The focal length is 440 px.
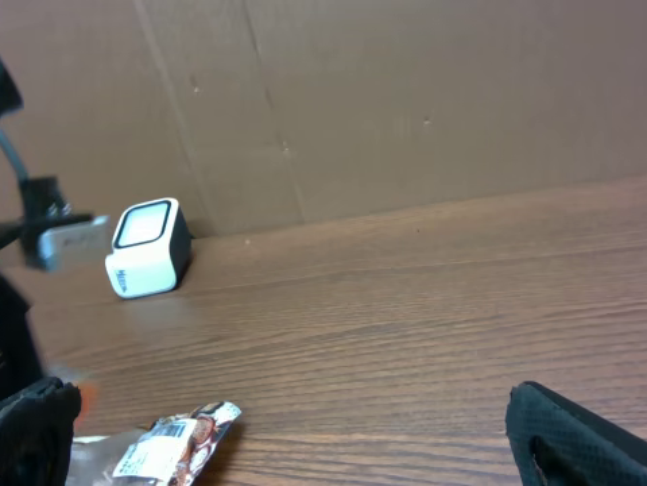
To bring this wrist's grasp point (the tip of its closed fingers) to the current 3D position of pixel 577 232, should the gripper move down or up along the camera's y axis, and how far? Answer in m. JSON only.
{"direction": "up", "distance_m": 0.045}

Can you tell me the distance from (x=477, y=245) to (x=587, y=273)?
0.113m

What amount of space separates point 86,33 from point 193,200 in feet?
0.888

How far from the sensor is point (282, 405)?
343 millimetres

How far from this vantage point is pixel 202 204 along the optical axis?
2.230 feet

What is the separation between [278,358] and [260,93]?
358mm

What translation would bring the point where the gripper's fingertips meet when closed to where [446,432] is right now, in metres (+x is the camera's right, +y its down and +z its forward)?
(0.086, 0.091, 0.198)

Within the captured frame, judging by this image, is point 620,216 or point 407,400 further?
point 620,216

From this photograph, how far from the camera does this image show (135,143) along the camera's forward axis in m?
0.648

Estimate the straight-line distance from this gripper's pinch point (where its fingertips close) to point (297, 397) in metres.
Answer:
0.270

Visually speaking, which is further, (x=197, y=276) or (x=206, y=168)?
(x=206, y=168)

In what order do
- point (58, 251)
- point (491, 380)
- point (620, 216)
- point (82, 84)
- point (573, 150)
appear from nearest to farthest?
point (58, 251), point (491, 380), point (620, 216), point (573, 150), point (82, 84)

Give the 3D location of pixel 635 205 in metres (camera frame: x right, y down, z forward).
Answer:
(0.342, -0.041, 0.494)

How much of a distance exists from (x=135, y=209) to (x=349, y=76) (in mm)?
346

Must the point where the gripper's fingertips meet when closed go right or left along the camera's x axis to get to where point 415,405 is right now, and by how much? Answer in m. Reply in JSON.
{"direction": "right", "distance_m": 0.071}

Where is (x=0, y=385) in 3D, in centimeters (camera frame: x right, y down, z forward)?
(-16.5, 7.3, 21.3)

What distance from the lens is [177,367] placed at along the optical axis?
1.356 feet

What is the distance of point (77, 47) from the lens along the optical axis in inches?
23.20

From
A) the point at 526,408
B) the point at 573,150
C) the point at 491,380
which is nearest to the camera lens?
the point at 526,408

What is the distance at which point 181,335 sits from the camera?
46.2cm

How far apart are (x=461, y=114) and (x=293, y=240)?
274 millimetres

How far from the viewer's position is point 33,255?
0.748ft

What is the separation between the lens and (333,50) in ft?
1.771

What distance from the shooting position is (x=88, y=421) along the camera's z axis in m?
0.372

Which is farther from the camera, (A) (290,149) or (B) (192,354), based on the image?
(A) (290,149)

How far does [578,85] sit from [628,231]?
0.183 meters

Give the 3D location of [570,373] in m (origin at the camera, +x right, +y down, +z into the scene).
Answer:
(0.173, 0.091, 0.313)
